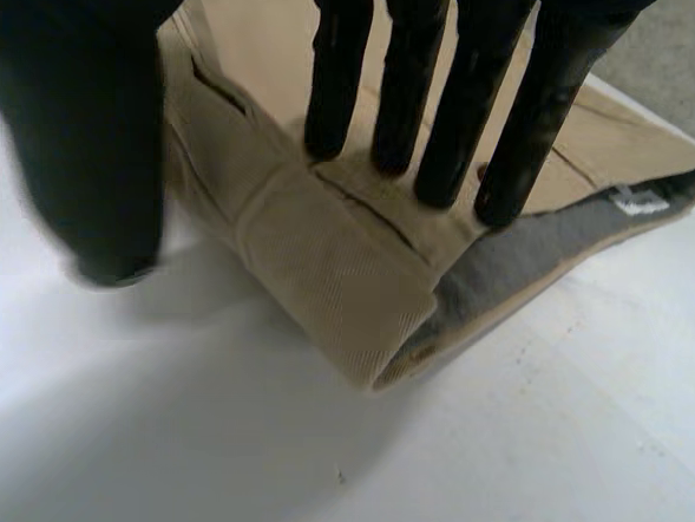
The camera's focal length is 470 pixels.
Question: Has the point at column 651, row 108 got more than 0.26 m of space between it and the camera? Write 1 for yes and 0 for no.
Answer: 1

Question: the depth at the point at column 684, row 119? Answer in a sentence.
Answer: That's 0.561 m.

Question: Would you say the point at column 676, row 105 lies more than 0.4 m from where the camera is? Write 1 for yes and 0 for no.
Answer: 1

